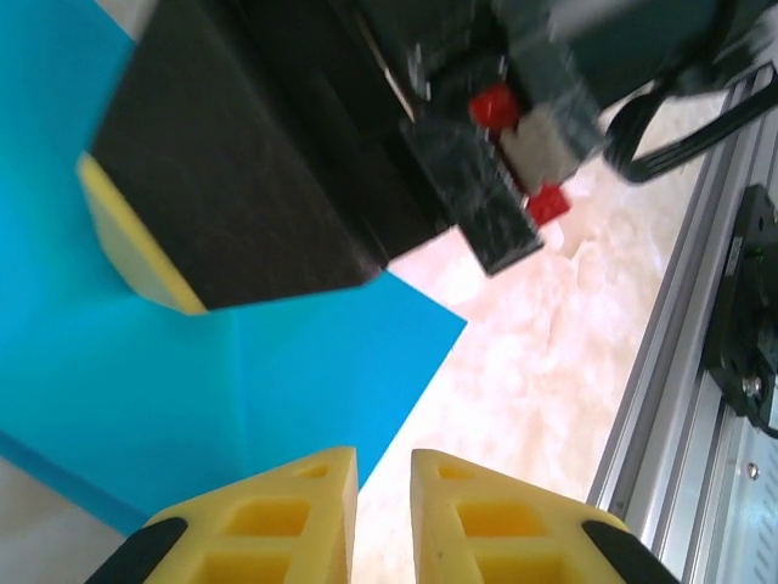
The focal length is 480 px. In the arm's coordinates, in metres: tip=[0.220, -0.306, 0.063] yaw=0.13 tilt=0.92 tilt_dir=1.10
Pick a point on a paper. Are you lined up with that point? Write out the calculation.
Paper: pixel (280, 377)
Going straight down, the gripper lands at: (277, 456)
Error right in the image ~ 0.000 m
Error up in the image ~ 0.021 m
Image right, in the arm's axes = (cos(yaw), sin(yaw)) = (cos(0.13), sin(0.13)) = (0.992, 0.130)
Image up, in the arm's axes = (-sin(yaw), cos(yaw)) = (-0.130, 0.992)
Move = error right * image right + error up * image up = 0.000 * (0.992, 0.130) + 0.021 * (-0.130, 0.992) = (-0.003, 0.021) m
New position = tip + move = (0.220, -0.306) + (-0.003, 0.021) = (0.217, -0.285) m
Distance to move = sqrt((-0.003)**2 + 0.021**2) = 0.021 m
Lined up (within 0.02 m)? 0.021 >= 0.02, so no
